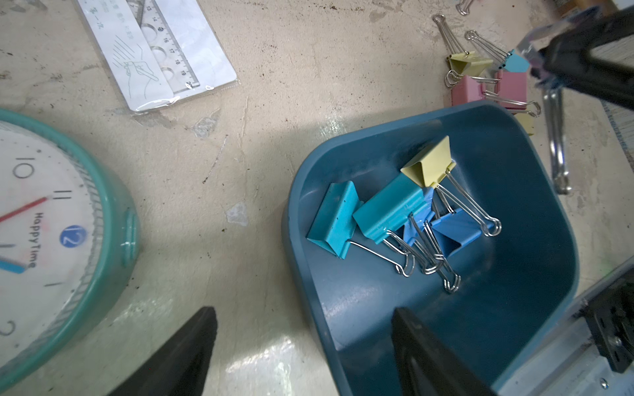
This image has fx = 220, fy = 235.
From this vantage point, how far off is pixel [462, 367]?
A. 9.8 cm
B. 6.3 cm
B.
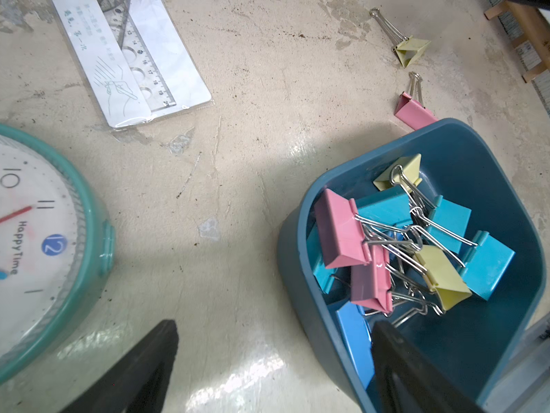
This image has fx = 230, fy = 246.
From this vantage point, how far off is pixel [249, 301]?
A. 16.7 cm
B. 26.8 cm
C. 10.4 cm
D. 6.4 cm
A.
